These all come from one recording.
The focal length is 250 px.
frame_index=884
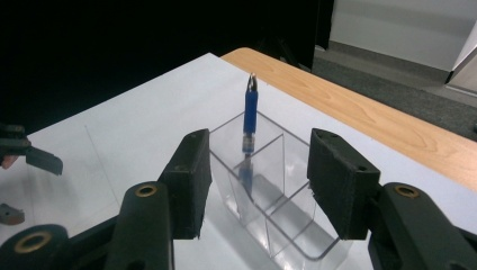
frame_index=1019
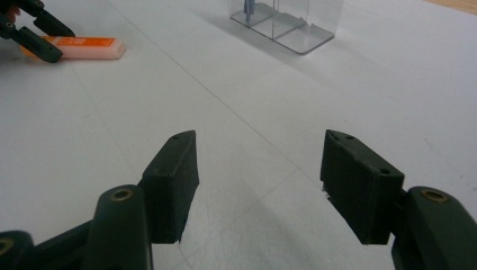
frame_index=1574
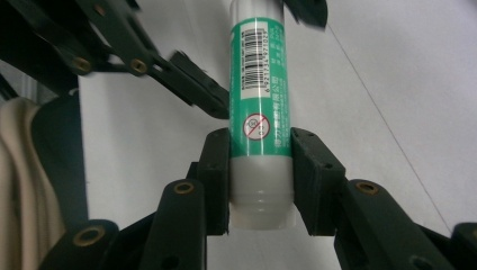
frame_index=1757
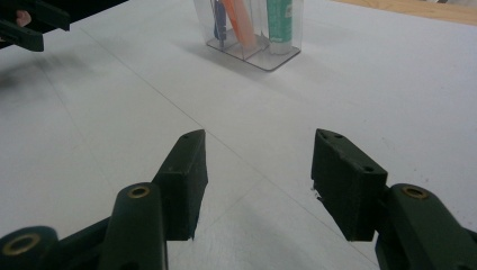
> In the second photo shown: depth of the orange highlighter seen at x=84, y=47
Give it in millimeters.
269 mm
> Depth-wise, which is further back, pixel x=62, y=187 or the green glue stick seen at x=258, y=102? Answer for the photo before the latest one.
pixel x=62, y=187
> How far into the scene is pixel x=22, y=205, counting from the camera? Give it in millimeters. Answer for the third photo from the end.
170 mm
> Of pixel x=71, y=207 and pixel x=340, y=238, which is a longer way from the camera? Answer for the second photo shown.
pixel x=71, y=207
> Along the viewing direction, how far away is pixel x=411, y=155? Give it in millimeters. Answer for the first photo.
312 mm
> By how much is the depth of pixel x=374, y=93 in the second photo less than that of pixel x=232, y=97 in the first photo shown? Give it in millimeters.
217 mm
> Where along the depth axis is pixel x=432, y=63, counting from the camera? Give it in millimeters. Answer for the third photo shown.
142 mm
